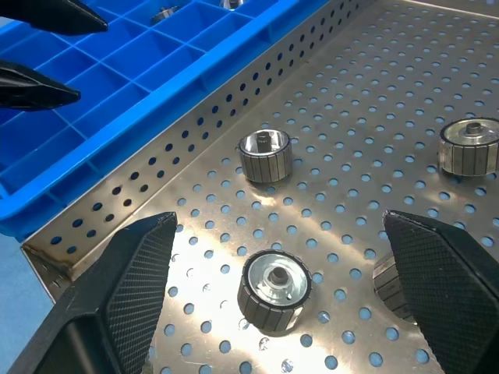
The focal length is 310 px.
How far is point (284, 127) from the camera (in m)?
0.273
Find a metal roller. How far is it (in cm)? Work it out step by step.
Pixel: (266, 155)
Edges: (262, 130), (269, 181)
Apparent size = sqrt((269 - 262)**2 + (181 - 130)**2) = 51 px
Actual size ~ 3.9 cm
Distance from the camera = focal length * actual size / apparent size = 310 * 3.9 / 51 = 23.7 cm
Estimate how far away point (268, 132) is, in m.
0.236
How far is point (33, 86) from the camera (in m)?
0.175
